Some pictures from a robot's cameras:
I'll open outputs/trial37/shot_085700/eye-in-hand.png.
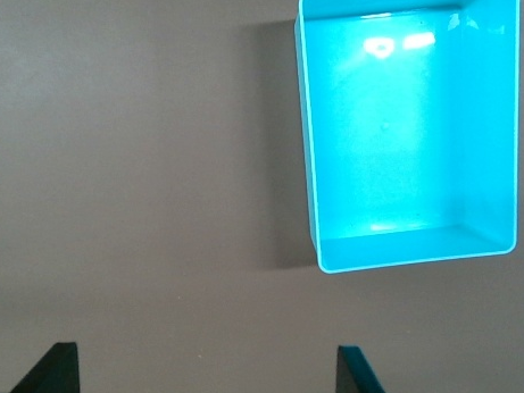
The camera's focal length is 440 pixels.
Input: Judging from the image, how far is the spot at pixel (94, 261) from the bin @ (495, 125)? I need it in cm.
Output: 55.1
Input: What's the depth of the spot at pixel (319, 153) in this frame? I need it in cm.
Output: 60.5
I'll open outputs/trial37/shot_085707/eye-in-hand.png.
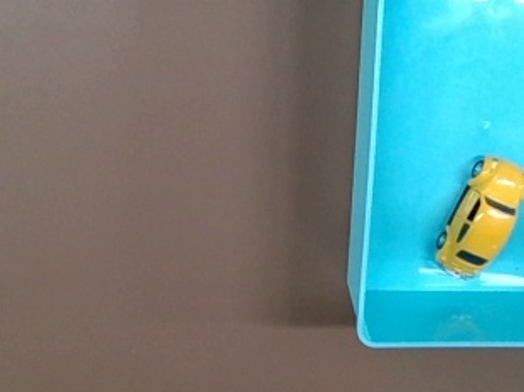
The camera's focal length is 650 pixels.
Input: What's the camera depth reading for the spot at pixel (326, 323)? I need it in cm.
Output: 60.2
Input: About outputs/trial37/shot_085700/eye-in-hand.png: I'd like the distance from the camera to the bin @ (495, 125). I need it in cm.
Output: 54.5
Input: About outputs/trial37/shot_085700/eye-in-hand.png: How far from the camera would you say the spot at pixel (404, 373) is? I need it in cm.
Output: 67.4
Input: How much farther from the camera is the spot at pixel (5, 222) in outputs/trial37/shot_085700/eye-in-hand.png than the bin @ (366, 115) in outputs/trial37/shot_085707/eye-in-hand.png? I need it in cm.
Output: 9.2
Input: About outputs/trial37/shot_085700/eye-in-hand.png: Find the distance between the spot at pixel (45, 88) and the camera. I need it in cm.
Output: 56.1
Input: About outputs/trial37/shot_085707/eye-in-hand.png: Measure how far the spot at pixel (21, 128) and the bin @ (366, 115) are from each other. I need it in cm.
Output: 29.0
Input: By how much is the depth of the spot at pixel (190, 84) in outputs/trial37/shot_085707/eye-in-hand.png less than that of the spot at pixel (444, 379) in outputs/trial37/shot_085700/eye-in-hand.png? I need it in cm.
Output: 12.8
